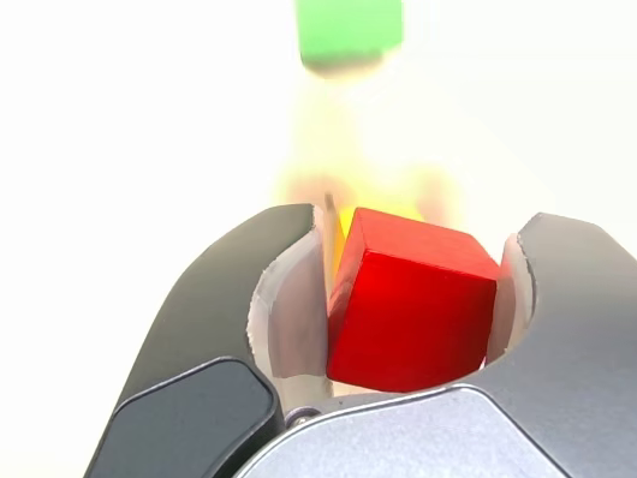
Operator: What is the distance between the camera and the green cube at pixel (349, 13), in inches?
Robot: roughly 6.9 inches
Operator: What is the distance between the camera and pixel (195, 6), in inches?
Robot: roughly 8.1 inches
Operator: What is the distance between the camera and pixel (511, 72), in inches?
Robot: roughly 8.7 inches
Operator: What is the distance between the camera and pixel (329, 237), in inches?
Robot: roughly 9.6 inches
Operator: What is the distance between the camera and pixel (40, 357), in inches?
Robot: roughly 10.3 inches
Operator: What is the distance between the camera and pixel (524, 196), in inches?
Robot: roughly 9.5 inches
